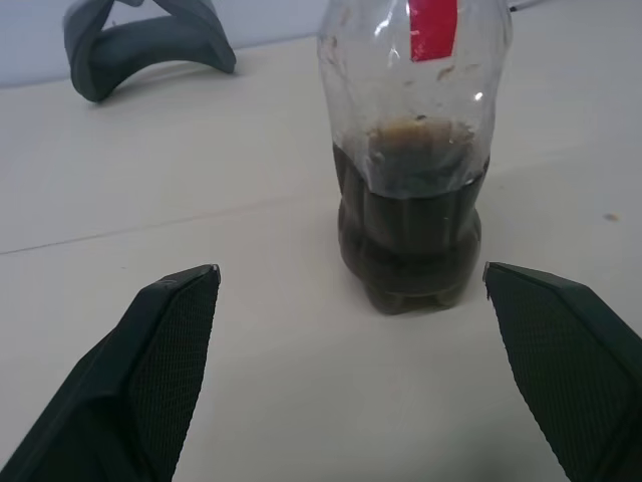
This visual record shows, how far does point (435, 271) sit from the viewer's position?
16.2cm

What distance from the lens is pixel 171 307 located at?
7.2cm

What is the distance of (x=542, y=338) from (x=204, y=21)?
425mm

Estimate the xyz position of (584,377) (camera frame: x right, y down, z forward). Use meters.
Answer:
(0.045, 0.023, 0.066)

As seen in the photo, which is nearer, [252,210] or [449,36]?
[449,36]

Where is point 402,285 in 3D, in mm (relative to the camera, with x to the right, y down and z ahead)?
(34, 18, 165)

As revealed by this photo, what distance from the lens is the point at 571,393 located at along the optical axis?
0.07 metres

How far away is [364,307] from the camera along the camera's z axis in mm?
190

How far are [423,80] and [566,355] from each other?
0.08 metres

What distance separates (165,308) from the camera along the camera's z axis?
7.1 centimetres

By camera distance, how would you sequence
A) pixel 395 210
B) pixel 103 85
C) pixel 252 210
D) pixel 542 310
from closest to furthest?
pixel 542 310 → pixel 395 210 → pixel 252 210 → pixel 103 85

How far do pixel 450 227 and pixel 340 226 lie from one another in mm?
50

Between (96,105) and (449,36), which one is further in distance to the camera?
(96,105)

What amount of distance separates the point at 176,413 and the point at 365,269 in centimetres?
11.0

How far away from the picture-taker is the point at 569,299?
7.2cm

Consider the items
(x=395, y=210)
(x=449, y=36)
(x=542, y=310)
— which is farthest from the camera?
(x=395, y=210)

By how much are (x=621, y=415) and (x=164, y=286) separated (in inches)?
3.15

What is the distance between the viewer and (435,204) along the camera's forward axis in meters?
0.14

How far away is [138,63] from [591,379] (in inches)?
18.89

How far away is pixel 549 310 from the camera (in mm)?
75

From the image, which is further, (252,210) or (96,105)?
(96,105)

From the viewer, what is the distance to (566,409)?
0.229 feet

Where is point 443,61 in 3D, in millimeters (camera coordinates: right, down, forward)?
(35, -52, 111)
